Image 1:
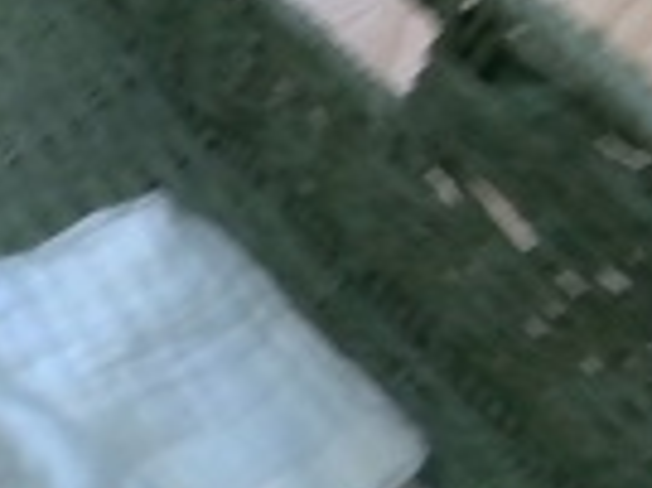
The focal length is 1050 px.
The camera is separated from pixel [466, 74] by 16 centimeters.
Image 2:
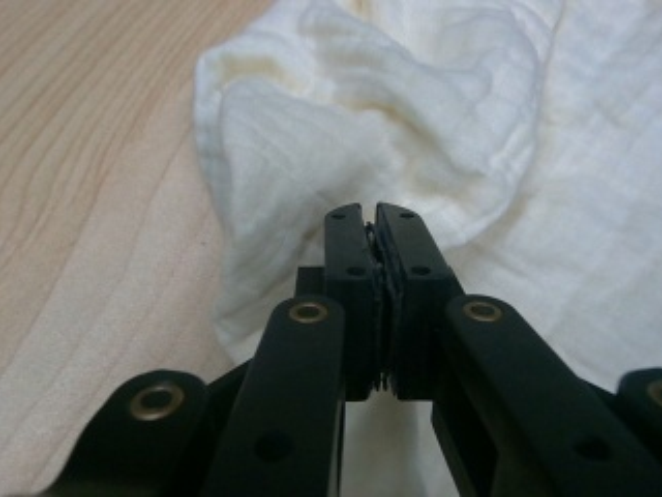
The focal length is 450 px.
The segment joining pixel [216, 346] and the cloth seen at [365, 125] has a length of 7 centimeters.
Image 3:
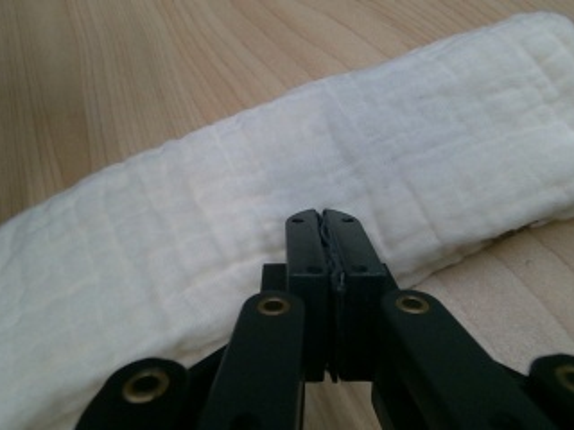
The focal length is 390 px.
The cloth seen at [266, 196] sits 11 centimeters from the camera.
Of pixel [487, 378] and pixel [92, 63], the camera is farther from pixel [92, 63].
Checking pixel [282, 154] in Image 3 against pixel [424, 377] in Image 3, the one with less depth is pixel [424, 377] in Image 3.
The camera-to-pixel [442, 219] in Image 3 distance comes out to 12 centimeters.
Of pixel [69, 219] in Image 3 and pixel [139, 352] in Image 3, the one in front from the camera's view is pixel [139, 352] in Image 3.
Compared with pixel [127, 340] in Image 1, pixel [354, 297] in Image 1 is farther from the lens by 3 centimeters.
